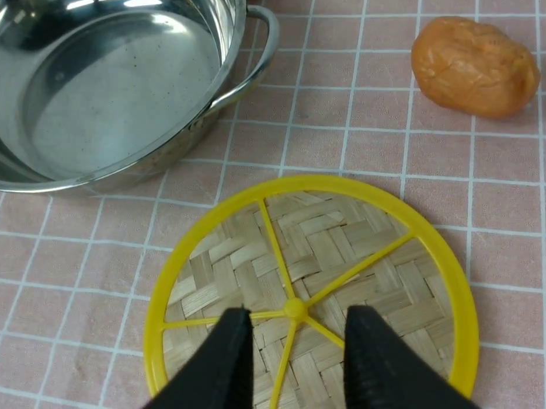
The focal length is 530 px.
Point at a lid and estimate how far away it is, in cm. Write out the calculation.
Pixel: (315, 251)
Opposite edges: (152, 291), (471, 291)
Span in pixels = 471 - 152 = 319 px
Actual span: about 22.4 cm
Distance = focal length * actual span / span in pixels = 530 * 22.4 / 319 = 37.2 cm
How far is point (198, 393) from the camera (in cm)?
8.1
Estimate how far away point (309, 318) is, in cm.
33.9
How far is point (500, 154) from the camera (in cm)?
40.0
